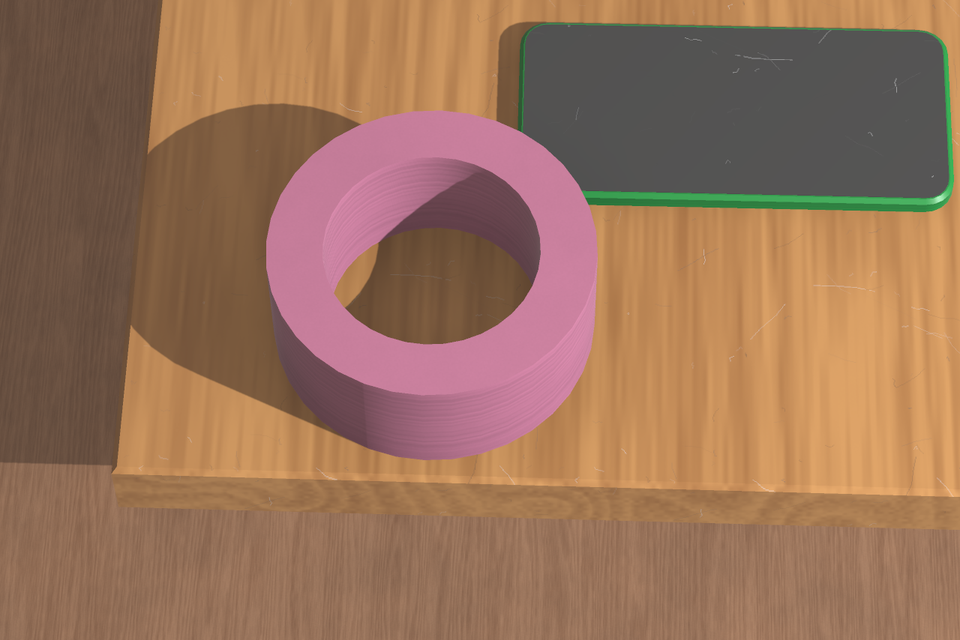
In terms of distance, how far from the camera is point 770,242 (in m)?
1.23

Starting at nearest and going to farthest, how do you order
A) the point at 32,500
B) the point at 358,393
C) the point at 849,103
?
the point at 358,393
the point at 849,103
the point at 32,500

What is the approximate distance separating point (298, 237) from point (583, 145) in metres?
0.13

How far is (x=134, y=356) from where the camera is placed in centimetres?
120.4

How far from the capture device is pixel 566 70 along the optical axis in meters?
1.25

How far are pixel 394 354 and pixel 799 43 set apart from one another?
219 millimetres

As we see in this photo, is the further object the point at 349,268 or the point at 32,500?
the point at 32,500

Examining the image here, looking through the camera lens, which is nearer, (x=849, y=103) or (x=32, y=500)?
(x=849, y=103)

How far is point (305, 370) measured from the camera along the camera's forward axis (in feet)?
3.83

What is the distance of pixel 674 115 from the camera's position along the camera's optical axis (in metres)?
1.24

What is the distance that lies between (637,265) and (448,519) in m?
0.76

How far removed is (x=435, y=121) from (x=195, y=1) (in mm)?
136

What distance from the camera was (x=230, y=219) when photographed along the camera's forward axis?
123.3cm

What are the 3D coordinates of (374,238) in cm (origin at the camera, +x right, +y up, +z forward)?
(-3.8, 3.0, 122.3)

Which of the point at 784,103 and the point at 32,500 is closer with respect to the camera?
the point at 784,103

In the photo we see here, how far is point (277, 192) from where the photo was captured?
1.24 meters

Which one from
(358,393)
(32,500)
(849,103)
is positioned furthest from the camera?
(32,500)

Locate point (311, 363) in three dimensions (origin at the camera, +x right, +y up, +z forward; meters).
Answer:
(-0.058, -0.015, 1.158)

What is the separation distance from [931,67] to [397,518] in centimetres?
76.9

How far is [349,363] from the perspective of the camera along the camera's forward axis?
1.15m

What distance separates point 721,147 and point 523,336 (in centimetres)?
13.2

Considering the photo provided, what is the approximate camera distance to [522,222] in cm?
119.3

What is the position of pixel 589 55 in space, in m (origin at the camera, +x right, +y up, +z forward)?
(0.041, 0.099, 1.257)
